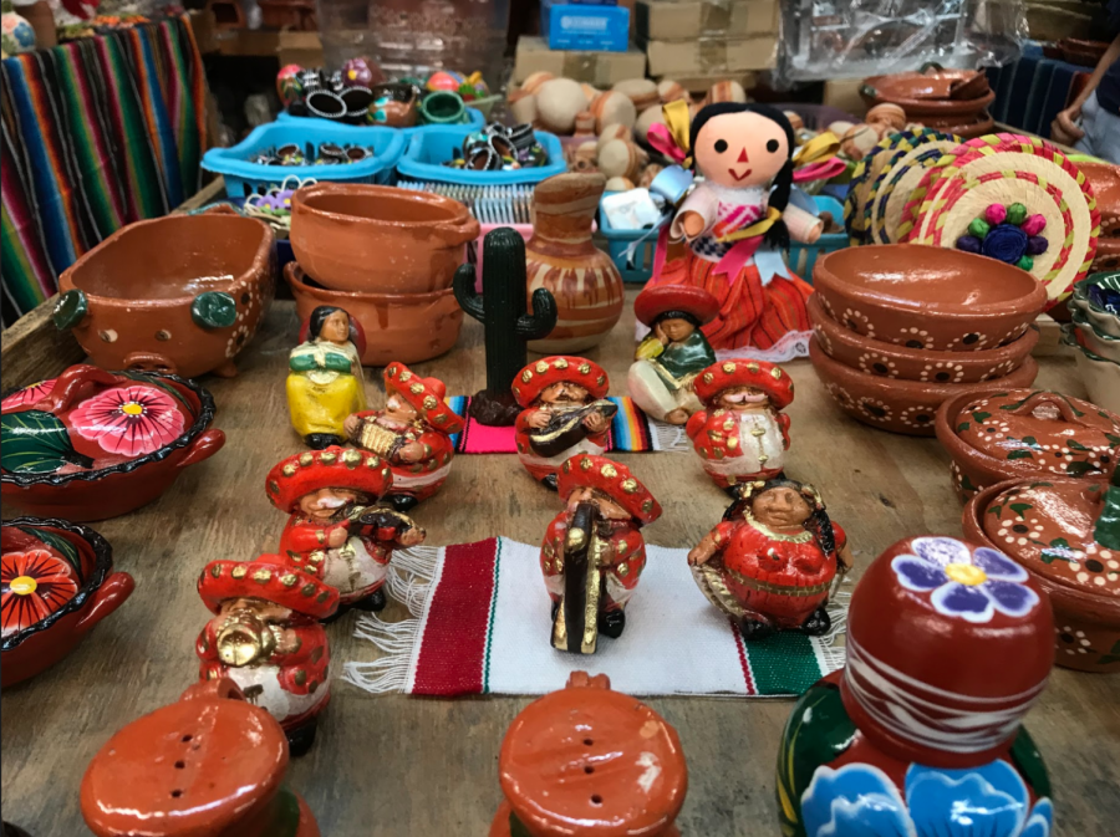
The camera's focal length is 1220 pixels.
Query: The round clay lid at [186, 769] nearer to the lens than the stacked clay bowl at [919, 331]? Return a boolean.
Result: True
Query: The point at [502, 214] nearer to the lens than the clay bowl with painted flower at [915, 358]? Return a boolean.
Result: False
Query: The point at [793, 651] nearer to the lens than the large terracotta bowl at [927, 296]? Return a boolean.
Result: True
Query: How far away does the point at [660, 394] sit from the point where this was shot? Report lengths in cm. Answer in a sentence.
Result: The depth of the point at [660, 394] is 71 cm.
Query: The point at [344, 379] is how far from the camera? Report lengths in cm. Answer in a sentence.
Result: From the viewpoint of this photo, the point at [344, 379] is 67 cm away.
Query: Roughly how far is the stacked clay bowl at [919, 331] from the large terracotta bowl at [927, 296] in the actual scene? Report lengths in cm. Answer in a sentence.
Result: The straight-line distance between the stacked clay bowl at [919, 331] and the large terracotta bowl at [927, 296] is 6 cm.
